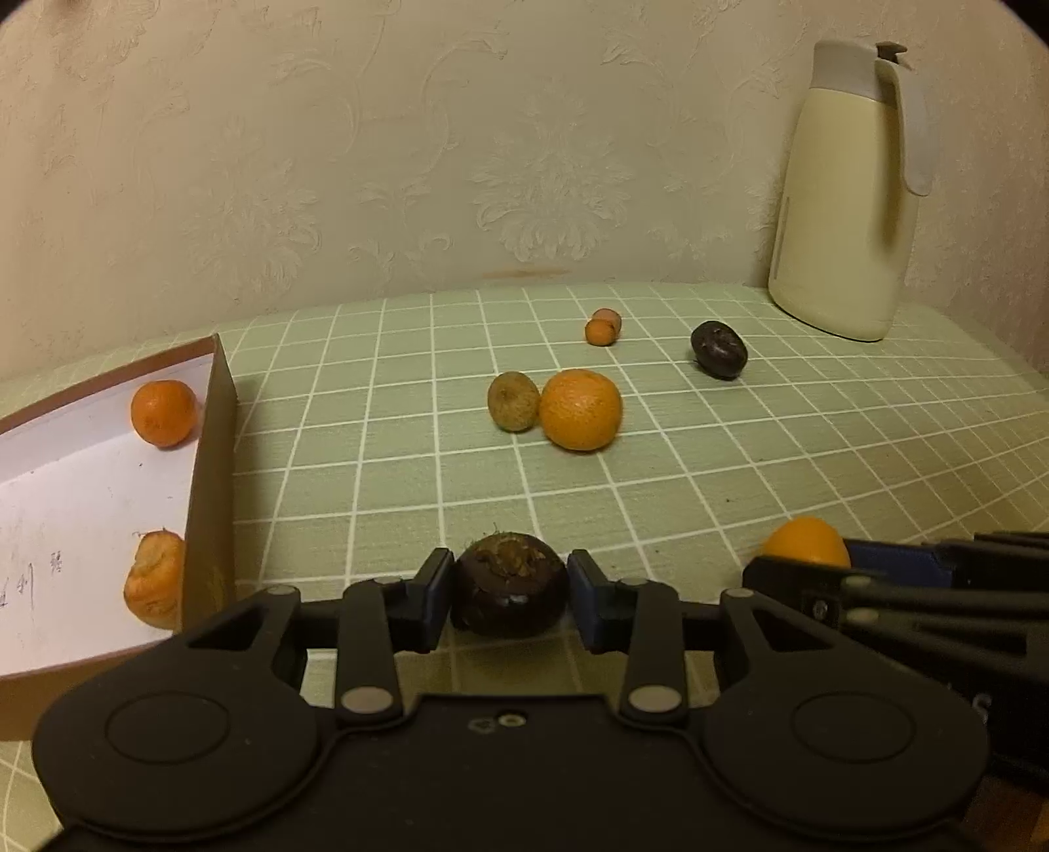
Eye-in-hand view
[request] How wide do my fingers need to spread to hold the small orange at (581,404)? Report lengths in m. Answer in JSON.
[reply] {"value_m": 0.038}
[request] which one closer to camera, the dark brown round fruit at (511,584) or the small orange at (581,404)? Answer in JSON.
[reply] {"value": "dark brown round fruit"}
